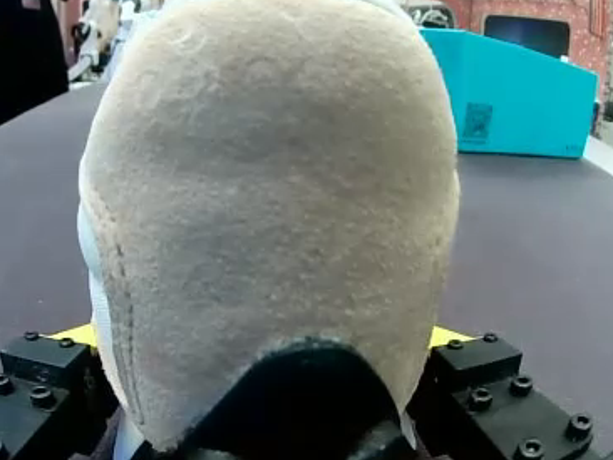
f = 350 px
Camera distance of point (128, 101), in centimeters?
about 4.8 centimeters
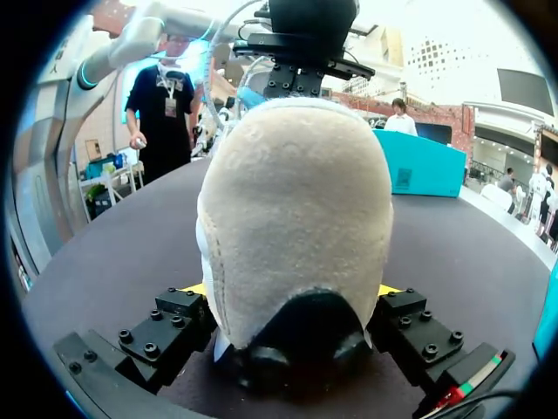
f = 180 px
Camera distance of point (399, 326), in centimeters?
about 5.4 centimeters
